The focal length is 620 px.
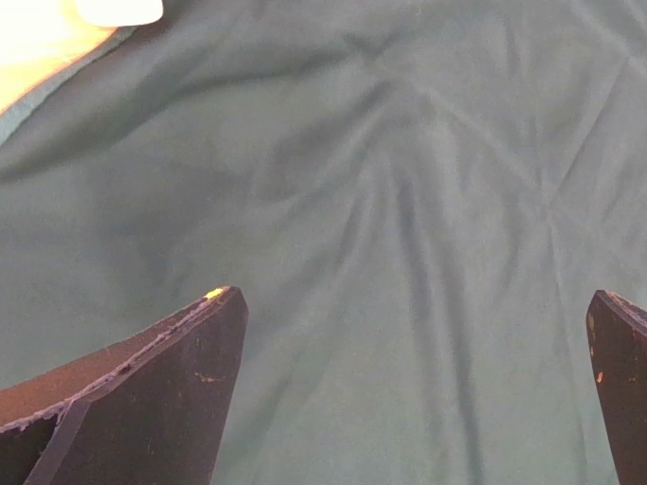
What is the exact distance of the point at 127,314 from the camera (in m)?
0.271

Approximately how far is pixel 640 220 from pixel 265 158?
22.6 centimetres

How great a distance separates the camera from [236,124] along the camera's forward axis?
11.00 inches

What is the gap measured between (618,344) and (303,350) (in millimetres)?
189

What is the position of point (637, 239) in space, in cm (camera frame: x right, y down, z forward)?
(18.8, -0.2, 34.6)

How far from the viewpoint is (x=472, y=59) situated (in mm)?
310

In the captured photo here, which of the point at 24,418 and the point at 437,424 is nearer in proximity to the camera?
the point at 24,418

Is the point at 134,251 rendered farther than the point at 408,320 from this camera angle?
No

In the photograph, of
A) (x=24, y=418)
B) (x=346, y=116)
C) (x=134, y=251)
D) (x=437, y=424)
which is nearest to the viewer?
(x=24, y=418)

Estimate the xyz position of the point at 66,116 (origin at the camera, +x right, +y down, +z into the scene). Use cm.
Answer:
(-10.1, -5.0, 26.2)

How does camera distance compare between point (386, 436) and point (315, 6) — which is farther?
point (386, 436)

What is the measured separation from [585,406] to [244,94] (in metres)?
0.255

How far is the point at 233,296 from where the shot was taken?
0.481ft

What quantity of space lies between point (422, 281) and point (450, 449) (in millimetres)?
91

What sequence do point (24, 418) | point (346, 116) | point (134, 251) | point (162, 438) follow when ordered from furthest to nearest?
point (346, 116)
point (134, 251)
point (162, 438)
point (24, 418)

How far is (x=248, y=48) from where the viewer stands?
11.00 inches

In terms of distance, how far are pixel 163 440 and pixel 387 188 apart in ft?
0.687

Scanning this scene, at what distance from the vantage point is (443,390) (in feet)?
1.032

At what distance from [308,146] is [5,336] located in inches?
5.67

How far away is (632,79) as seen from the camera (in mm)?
340

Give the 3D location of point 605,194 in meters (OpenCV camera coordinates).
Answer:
(0.165, -0.028, 0.338)

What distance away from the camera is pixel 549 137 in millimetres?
326

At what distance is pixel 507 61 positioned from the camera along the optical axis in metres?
0.315
